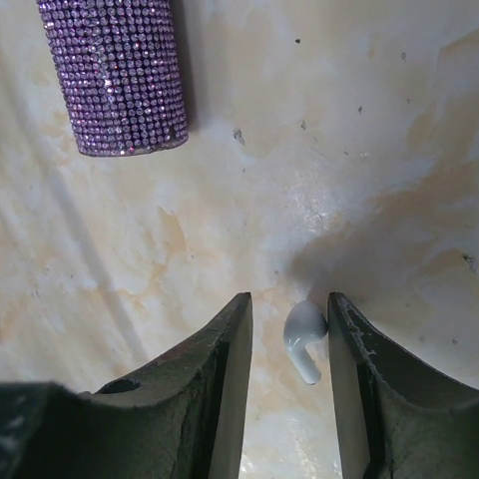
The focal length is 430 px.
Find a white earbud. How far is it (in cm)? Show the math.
Location: (303, 337)
Edge pixels: (283, 342), (317, 342)
Apparent size = 317 − 283 = 34 px
Actual size ≈ 1.2 cm
Depth = focal length × actual size / apparent size = 430 × 1.2 / 34 = 15.2 cm
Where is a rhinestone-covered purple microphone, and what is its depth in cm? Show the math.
Location: (114, 75)
Edge pixels: (59, 81), (178, 63)
Apparent size = √((178 − 59)² + (81 − 63)²) = 120 px
Actual size ≈ 3.6 cm
Depth = focal length × actual size / apparent size = 430 × 3.6 / 120 = 12.9 cm
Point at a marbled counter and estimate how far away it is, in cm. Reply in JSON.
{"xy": [438, 200], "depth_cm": 12.2}
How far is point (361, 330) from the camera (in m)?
0.11
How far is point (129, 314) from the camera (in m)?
0.22
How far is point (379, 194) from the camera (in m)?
0.13
